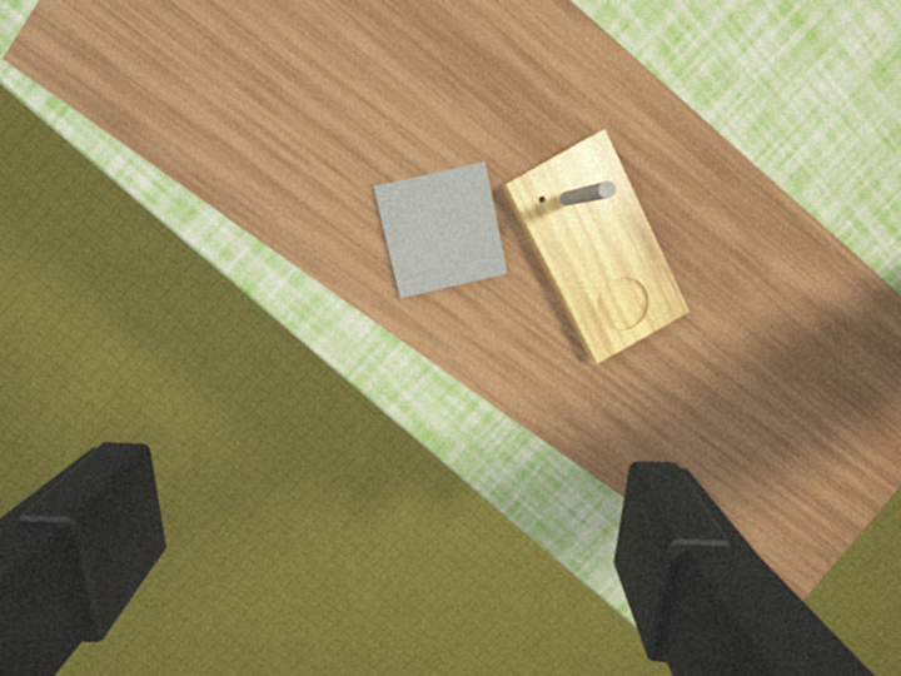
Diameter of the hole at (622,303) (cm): 3
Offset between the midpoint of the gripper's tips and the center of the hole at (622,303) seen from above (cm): 14
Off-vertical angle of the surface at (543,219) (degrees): 90
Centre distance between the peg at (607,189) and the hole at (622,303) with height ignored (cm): 7
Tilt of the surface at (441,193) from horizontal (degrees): 0
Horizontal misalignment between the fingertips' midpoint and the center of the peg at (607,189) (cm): 12
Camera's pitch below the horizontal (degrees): 79
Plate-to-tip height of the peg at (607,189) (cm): 7
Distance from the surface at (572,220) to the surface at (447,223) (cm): 7
